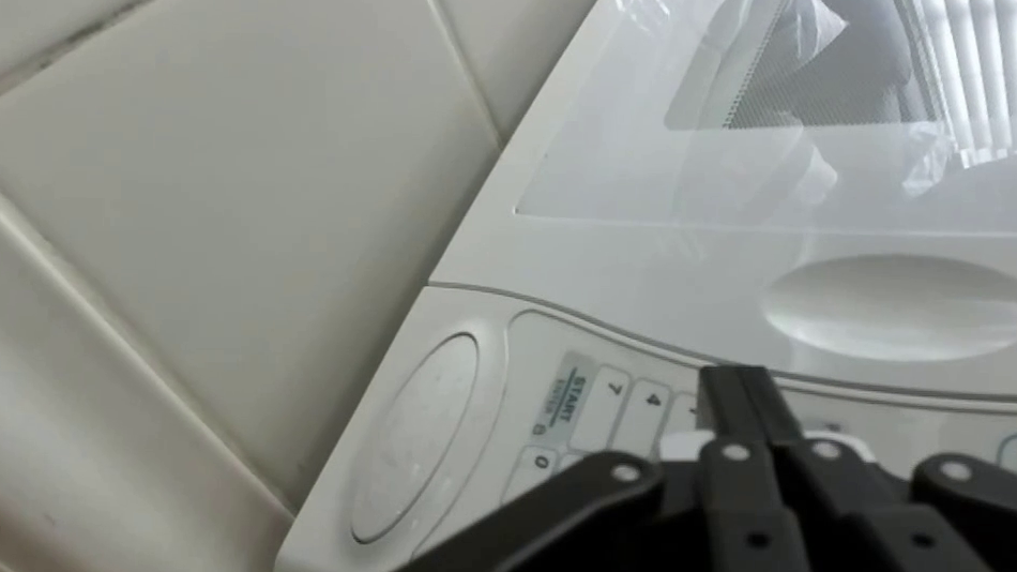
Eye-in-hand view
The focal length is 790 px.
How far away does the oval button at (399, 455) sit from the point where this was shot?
About 8.4 inches.
